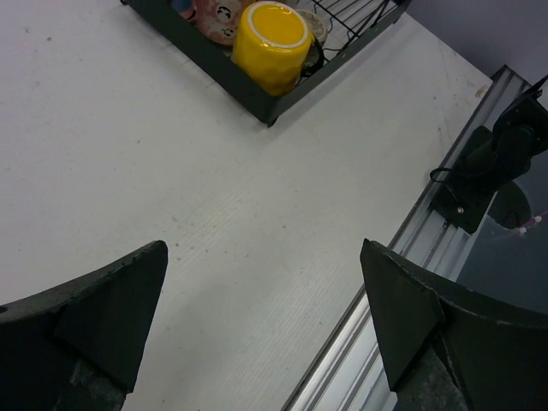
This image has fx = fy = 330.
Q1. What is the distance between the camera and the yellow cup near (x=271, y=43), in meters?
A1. About 0.35 m.

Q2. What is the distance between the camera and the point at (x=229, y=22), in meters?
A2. About 0.41 m.

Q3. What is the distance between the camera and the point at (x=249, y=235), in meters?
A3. About 0.38 m.

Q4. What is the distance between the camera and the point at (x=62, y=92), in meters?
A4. About 0.39 m.

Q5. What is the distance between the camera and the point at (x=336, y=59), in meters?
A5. About 0.45 m.

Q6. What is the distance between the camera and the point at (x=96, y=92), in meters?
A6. About 0.40 m.

